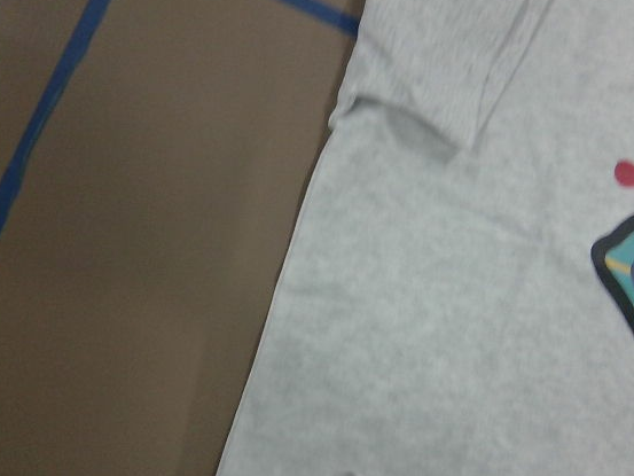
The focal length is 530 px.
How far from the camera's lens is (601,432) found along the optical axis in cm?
29.7

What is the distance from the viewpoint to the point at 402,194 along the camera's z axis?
29.1 cm

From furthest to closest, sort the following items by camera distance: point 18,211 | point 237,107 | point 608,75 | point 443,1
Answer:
point 608,75 → point 443,1 → point 237,107 → point 18,211

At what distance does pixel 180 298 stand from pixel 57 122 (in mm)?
107

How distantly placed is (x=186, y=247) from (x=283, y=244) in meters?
0.049

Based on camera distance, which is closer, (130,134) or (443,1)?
(130,134)

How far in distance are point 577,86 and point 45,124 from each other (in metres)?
0.295

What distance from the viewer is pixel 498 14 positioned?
310 mm

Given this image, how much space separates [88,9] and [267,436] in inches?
9.21

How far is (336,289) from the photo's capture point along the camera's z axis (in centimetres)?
27.6

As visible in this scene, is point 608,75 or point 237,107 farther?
point 608,75

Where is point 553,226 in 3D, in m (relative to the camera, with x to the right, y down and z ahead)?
(0.134, -0.006, 0.304)

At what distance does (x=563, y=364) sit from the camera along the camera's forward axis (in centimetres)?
29.7

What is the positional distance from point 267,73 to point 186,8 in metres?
0.054

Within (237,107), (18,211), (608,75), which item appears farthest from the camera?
(608,75)

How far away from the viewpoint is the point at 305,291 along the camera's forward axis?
27.4 cm

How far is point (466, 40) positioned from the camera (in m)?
0.304

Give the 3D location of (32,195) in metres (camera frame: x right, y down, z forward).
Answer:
(-0.137, -0.020, 0.256)

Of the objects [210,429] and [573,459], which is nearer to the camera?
[210,429]

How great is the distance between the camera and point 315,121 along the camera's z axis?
28.8 cm

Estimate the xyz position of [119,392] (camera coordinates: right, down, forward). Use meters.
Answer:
(-0.095, 0.074, 0.254)

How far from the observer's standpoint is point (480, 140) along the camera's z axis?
0.302 meters

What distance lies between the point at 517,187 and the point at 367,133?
91mm
